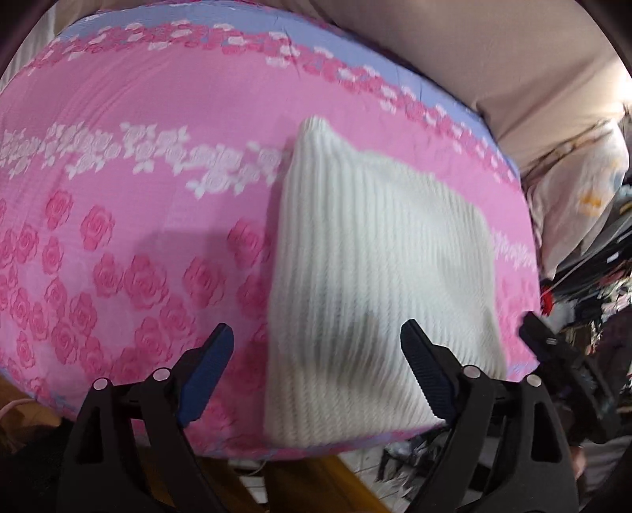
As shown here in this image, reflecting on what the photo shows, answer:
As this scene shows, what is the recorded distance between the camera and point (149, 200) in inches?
5.71

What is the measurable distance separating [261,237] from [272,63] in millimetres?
228

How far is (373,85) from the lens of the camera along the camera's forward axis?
305mm

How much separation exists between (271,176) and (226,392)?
16.4 cm

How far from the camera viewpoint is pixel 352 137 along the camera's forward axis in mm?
243

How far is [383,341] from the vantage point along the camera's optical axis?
0.137 metres

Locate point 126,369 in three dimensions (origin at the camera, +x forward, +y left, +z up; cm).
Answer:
(11.5, 12.8, -7.3)

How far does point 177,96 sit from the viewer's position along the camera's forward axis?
0.165m

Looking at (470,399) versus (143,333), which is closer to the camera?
(470,399)

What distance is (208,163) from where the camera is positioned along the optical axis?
0.549ft

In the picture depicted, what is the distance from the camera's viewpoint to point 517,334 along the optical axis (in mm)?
293

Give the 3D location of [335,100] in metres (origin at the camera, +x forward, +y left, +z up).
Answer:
(0.251, -0.026, 0.200)

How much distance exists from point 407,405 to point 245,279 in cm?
14.2

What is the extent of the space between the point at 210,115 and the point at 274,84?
0.090 metres

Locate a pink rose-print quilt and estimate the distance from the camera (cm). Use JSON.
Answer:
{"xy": [158, 221], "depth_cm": 14.6}

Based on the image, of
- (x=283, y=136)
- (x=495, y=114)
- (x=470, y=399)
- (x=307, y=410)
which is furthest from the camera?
(x=495, y=114)

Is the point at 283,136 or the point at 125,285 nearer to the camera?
the point at 125,285

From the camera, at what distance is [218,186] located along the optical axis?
16.7 centimetres
